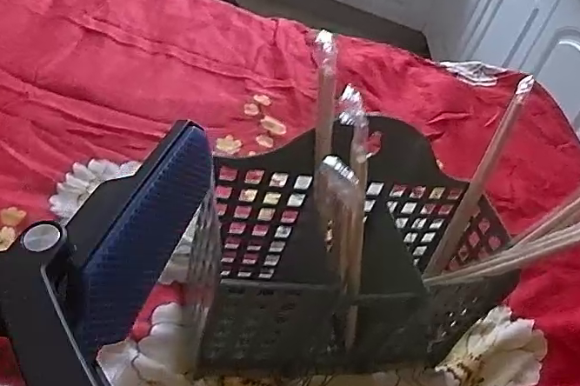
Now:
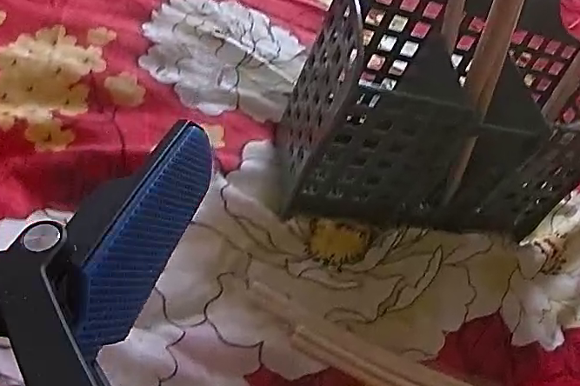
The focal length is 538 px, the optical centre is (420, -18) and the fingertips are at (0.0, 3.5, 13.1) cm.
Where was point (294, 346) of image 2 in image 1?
out of view
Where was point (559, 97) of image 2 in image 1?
[446, 245]
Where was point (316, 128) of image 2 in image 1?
[210, 299]
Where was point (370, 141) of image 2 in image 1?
[254, 316]
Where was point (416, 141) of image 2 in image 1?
[297, 314]
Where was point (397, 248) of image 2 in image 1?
out of view
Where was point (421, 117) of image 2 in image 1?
[294, 298]
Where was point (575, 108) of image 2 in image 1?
[464, 251]
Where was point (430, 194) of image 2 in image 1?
[334, 340]
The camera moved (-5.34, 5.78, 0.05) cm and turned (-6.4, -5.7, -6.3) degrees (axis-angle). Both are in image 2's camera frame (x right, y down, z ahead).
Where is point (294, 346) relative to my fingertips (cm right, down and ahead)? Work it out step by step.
Match in image 1: out of view, so can't triangulate
Estimated depth ~ 19.7 cm
Right of the camera ~ -5.7 cm
Down from the camera ~ 16.5 cm
From the fingertips = (right, down, depth) - fingertips = (-5.7, 16.5, 19.7) - (0.0, 3.5, 13.1) = (-5.7, 13.0, 6.6) cm
If I closed now, would that point be between the fingertips? no
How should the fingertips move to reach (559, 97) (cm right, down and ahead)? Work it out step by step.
Match in image 1: (446, 245)
Lens distortion: noticeable, but triangulation still works here
Without the rotation = (446, 245) rotated by (6.4, 5.7, 6.3) degrees = (473, 180)
Shift in x = 473 - 559 = -86 px
Pixels from centre = 473 - 420 = 53 px
Depth = (focal length * move right - pixels from centre * move ahead) / shift = (538 * (-5.34) - 53 * 0.05) / (-86) = (-2872.92 - 2.65) / (-86) = -2875.57 / (-86) = 33.4 cm
Right of the camera ~ 9.0 cm
Down from the camera ~ 7.4 cm
From the fingertips = (right, down, depth) - fingertips = (9.0, 7.4, 33.4) - (0.0, 3.5, 13.1) = (9.0, 3.9, 20.3) cm
If I closed now, would that point be between the fingertips? no
